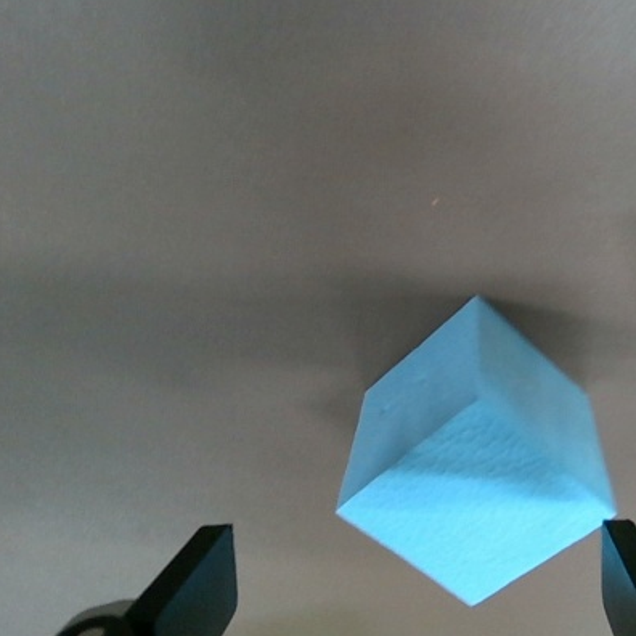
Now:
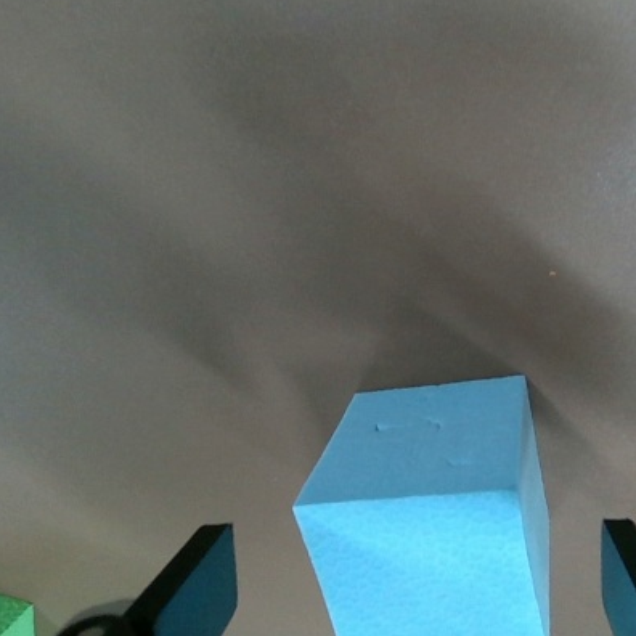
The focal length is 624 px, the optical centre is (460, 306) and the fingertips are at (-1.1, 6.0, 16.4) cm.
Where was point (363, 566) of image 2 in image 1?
[419, 523]
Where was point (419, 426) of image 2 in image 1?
[410, 389]
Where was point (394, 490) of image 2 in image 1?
[398, 453]
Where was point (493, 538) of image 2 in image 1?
[491, 447]
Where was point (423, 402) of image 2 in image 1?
[410, 368]
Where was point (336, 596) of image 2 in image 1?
[419, 557]
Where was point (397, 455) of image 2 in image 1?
[398, 423]
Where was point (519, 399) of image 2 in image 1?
[475, 318]
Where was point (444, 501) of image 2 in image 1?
[433, 440]
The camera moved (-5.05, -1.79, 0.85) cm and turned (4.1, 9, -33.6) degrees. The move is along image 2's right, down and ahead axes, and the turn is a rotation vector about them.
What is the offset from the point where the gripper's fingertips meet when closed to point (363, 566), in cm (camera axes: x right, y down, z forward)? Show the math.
In image 1: (419, 523)
Lens distortion: small
Corrected for the turn = (419, 523) rotated by (-4.1, -9, 33.6) degrees = (186, 489)
Shift in x = 186 - 363 = -177 px
Pixels from centre = 186 - 460 = -274 px
Depth = (focal length * move right - pixels from centre * move ahead) / shift = (624 * (-5.05) - (-274) * 0.85) / (-177) = (-3151.2 - (-232.9)) / (-177) = -2918.3 / (-177) = 16.5 cm
Right of the camera = (x - centre x) * depth / focal length = (363 - 460) * 16.5 / 624 = -2.6 cm
Down from the camera = (y - centre y) * depth / focal length = (566 - 306) * 16.5 / 624 = 6.9 cm
Offset = (right, down, depth) - fingertips = (-2.6, 6.9, 16.5) - (-1.1, 6.0, 16.4) = (-1.5, 0.9, 0.1) cm
Between the fingers? yes
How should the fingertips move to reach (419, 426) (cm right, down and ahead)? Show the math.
In image 1: (410, 389)
Lens distortion: small
Corrected for the turn = (410, 389) rotated by (-4.1, -9, 33.6) degrees = (261, 363)
Shift in x = 261 - 419 = -158 px
Pixels from centre = 261 - 460 = -199 px
Depth = (focal length * move right - pixels from centre * move ahead) / shift = (624 * (-5.05) - (-199) * 0.85) / (-158) = (-3151.2 - (-169.15)) / (-158) = -2982.05 / (-158) = 18.9 cm
Right of the camera = (x - centre x) * depth / focal length = (419 - 460) * 18.9 / 624 = -1.2 cm
Down from the camera = (y - centre y) * depth / focal length = (426 - 306) * 18.9 / 624 = 3.6 cm
Offset = (right, down, depth) - fingertips = (-1.2, 3.6, 18.9) - (-1.1, 6.0, 16.4) = (-0.1, -2.4, 2.5) cm
Between the fingers? no
